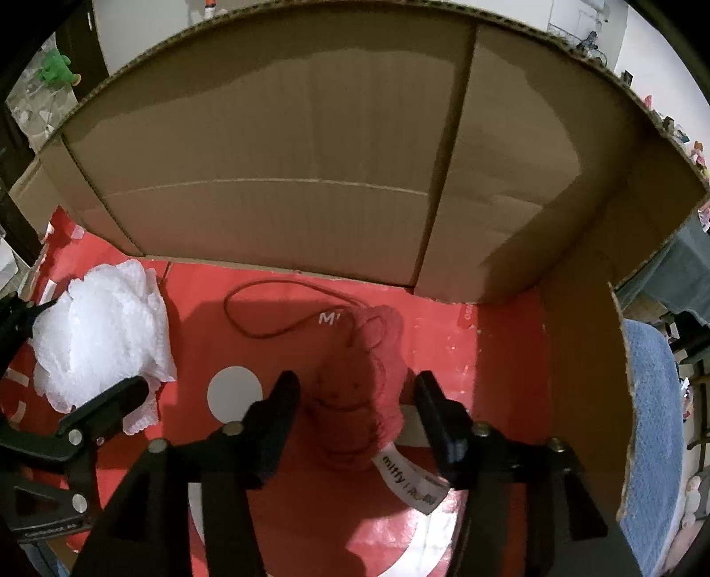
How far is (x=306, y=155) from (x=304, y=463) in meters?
0.135

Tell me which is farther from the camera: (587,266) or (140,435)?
(140,435)

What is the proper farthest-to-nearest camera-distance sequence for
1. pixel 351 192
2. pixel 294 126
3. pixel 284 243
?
pixel 284 243 → pixel 351 192 → pixel 294 126

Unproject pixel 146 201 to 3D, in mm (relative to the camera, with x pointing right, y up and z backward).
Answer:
(-125, 63, -117)

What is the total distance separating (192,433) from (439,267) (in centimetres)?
15.7

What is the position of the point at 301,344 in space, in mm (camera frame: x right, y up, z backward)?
(-28, -19, -141)

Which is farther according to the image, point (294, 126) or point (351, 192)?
point (351, 192)

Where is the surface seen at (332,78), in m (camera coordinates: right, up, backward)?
(-0.007, 0.069, -0.060)

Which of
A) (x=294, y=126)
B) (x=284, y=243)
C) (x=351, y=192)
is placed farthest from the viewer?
(x=284, y=243)

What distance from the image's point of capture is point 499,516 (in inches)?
1.73

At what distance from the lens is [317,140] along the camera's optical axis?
8.2 cm

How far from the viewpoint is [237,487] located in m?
0.055

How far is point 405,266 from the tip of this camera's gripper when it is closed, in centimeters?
6.3

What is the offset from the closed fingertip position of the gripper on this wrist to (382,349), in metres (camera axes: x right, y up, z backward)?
(0.010, 0.019, 0.019)

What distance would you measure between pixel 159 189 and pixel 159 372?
3.86 inches

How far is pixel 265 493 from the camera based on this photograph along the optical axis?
10.6cm

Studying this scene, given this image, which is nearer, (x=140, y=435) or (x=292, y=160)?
(x=292, y=160)

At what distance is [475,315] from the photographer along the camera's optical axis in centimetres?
14.8

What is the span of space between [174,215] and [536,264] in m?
0.199

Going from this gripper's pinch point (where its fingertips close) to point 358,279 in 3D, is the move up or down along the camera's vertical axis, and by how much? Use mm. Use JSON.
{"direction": "up", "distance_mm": 53}

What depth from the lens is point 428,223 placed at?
0.109 metres

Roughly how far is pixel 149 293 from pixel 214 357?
52 mm

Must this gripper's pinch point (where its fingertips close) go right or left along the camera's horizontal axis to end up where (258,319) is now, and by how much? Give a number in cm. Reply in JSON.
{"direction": "left", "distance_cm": 5.6}

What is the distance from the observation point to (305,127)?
3.06 inches

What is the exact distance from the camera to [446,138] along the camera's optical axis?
0.072 meters

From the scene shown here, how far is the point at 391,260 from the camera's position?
0.443 ft
